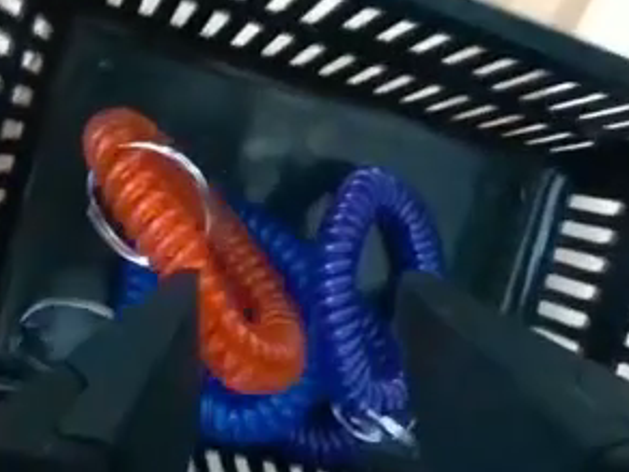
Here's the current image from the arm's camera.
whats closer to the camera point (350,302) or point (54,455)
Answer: Point (54,455)
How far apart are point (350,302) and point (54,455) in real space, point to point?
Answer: 4.2 in
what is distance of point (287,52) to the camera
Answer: 5.7 in
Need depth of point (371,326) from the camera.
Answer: 6.1 in
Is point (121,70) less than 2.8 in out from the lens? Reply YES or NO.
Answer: NO
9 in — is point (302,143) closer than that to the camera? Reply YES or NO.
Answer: YES
